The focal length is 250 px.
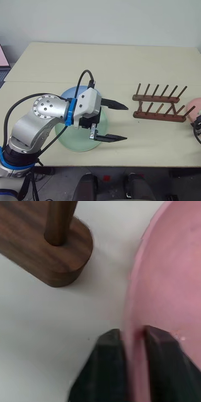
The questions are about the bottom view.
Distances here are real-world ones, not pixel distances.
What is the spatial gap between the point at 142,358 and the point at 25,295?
0.207 feet

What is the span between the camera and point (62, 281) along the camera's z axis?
0.116m

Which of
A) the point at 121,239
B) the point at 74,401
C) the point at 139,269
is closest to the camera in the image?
the point at 74,401

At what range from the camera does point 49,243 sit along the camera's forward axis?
0.361 ft

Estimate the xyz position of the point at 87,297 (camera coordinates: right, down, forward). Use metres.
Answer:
(-0.006, -0.002, 0.123)

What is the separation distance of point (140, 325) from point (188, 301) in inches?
1.36

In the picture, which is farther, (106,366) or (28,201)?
(28,201)

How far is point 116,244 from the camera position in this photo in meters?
0.131

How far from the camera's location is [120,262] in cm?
12.8

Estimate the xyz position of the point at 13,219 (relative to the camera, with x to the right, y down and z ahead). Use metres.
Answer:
(-0.038, -0.035, 0.110)

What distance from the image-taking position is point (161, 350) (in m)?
0.074

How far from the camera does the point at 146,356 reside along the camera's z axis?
0.079m

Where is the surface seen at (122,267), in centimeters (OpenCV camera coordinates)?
(1.1, -1.7, 12.8)

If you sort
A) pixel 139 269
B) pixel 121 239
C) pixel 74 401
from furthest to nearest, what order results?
1. pixel 121 239
2. pixel 139 269
3. pixel 74 401

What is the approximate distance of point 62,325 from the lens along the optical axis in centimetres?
11.7

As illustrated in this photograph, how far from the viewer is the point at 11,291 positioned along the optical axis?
117 millimetres

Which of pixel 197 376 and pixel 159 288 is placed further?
pixel 159 288

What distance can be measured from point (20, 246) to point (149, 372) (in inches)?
2.92

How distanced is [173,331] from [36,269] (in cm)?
6.7

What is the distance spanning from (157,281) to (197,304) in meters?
0.025

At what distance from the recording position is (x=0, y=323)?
11.2 cm

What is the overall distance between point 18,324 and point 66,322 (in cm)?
2.2
